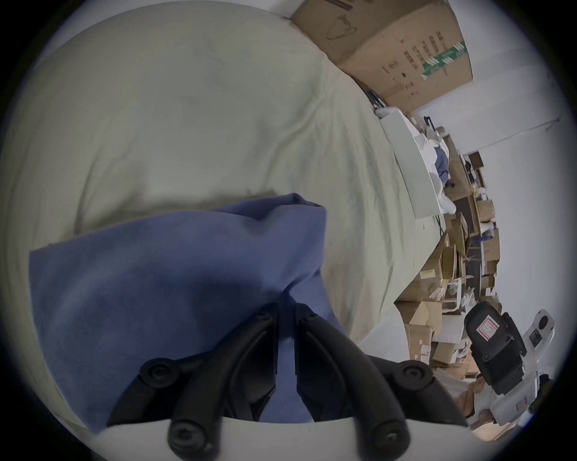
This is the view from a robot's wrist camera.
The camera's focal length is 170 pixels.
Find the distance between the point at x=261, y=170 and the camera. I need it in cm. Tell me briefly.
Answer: Estimated at 13.8 cm.
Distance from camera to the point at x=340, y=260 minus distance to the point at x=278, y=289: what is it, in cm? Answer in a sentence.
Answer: I'd say 5.7 cm.
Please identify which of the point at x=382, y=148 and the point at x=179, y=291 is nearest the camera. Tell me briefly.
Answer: Closer: the point at x=179, y=291
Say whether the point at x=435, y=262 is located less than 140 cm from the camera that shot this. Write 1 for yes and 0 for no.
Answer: 1
